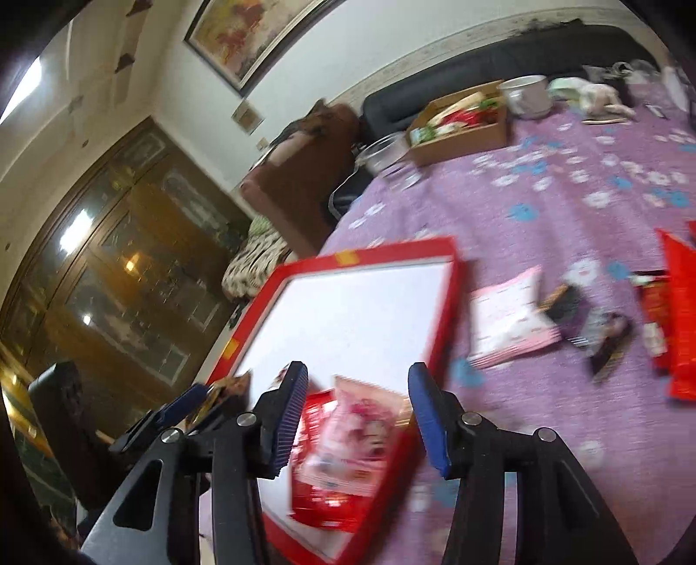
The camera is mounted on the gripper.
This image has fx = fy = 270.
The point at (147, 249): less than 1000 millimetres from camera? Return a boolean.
false

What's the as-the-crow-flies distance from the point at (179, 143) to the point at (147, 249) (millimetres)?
1387

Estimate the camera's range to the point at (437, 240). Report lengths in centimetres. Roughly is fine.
21

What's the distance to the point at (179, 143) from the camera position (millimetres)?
2336

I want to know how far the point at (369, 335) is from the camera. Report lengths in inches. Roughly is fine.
9

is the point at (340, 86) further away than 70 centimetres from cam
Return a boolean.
true

